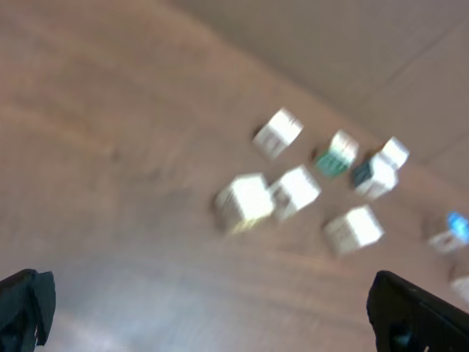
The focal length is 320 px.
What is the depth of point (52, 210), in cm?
20.7
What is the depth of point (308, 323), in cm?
24.5
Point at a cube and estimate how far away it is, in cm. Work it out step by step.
Location: (279, 132)
Endpoints: (263, 150), (293, 117)
Span in the image = sqrt((293 - 263)^2 + (150 - 117)^2) = 45 px
Physical span ≈ 4.6 cm
Depth = focal length * physical span / span in the image = 320 * 4.6 / 45 = 32.7 cm
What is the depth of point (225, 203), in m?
0.256
